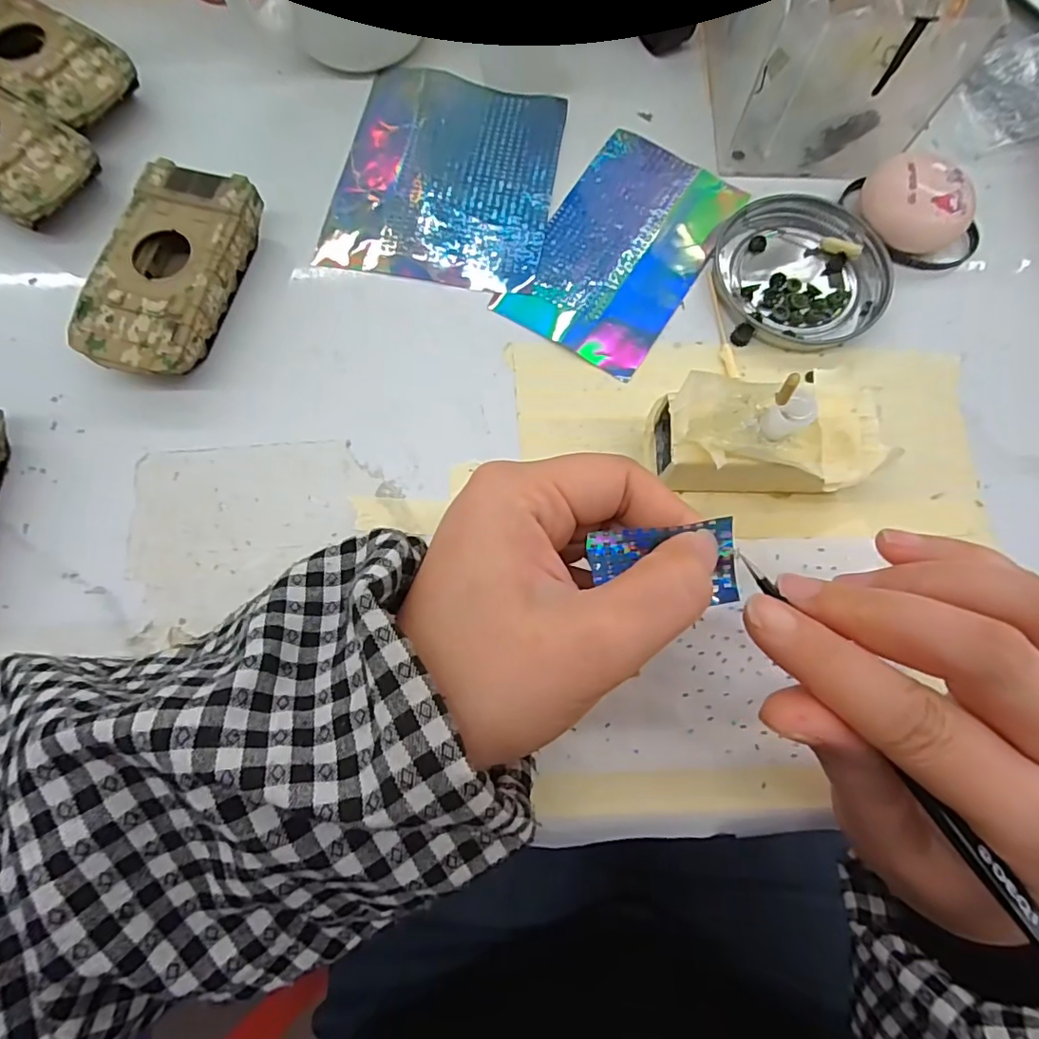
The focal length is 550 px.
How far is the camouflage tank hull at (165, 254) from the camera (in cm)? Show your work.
Opposite edges: (214, 174), (121, 371)
Actual size ≈ 9.6 cm
Apparent size = √((214 - 121)² + (371 - 174)²) = 218 px
Distance = focal length · actual size / apparent size = 550 · 9.6 / 218 = 24.2 cm
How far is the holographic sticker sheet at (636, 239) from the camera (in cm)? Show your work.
Opposite edges: (683, 160), (558, 344)
Actual size ≈ 10.5 cm
Apparent size = √((683 - 558)² + (344 - 160)²) = 222 px
Distance = focal length · actual size / apparent size = 550 · 10.5 / 222 = 26.0 cm
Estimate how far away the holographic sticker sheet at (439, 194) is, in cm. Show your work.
Opposite edges: (343, 167), (549, 209)
Actual size ≈ 10.5 cm
Apparent size = √((549 - 343)² + (209 - 167)²) = 210 px
Distance = focal length · actual size / apparent size = 550 · 10.5 / 210 = 27.5 cm
